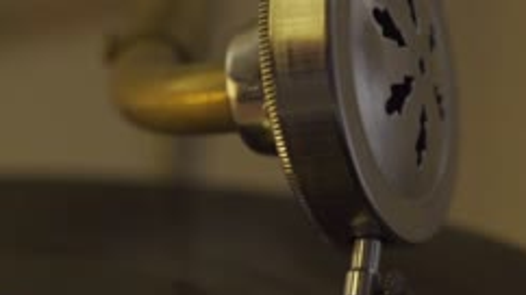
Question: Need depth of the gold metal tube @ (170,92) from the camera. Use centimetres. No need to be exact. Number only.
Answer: 50

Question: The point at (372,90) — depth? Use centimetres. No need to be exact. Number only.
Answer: 44

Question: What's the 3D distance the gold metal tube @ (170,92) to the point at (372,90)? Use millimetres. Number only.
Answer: 85

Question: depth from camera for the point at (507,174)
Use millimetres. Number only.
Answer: 651

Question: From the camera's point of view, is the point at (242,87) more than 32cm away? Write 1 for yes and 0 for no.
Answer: 1

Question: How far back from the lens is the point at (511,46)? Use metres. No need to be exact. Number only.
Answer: 0.64

